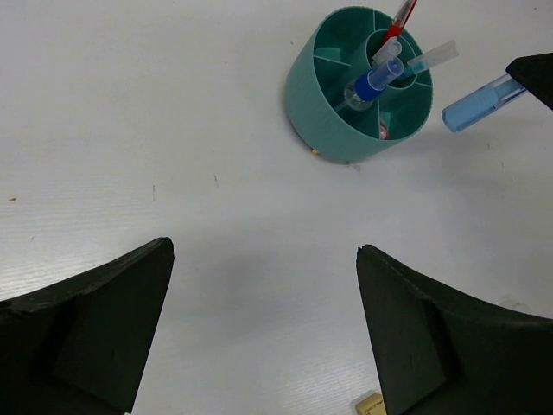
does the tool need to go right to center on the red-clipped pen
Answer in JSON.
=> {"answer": true}
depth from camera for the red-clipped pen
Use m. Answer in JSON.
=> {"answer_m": 0.315}
